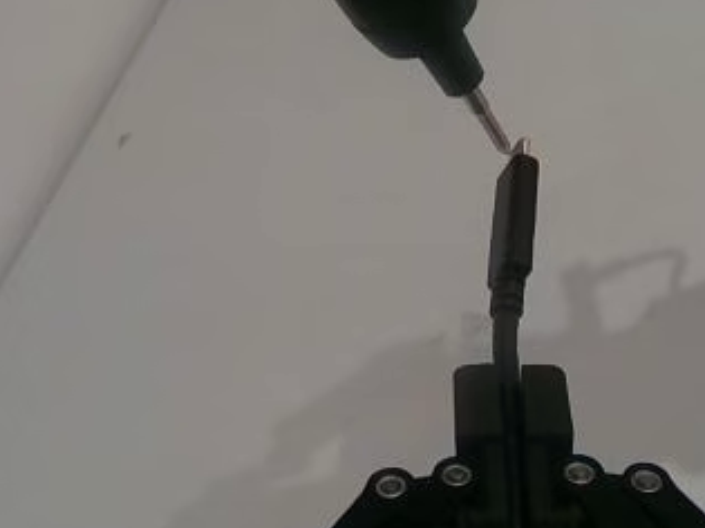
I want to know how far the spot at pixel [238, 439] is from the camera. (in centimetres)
Approximately 35.5 centimetres

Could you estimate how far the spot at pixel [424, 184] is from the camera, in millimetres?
Approximately 390 millimetres

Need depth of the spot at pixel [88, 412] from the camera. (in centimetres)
Approximately 40.9 centimetres

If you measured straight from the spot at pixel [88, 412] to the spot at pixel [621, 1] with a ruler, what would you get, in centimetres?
Approximately 30.5 centimetres

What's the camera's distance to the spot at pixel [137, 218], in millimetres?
Approximately 492 millimetres

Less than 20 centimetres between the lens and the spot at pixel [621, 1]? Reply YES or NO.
NO

